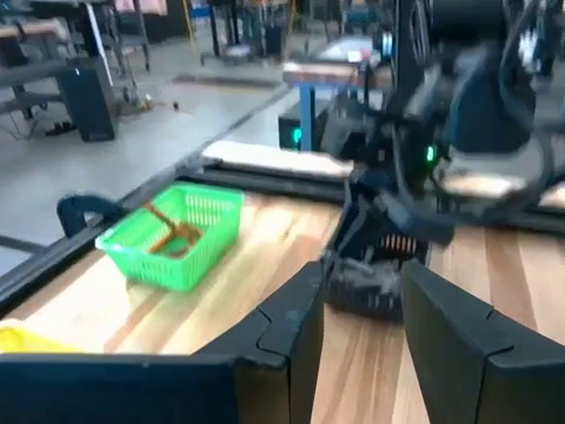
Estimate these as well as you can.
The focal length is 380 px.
the tray @ (364, 292) separation from fingertips ... 27.8 centimeters
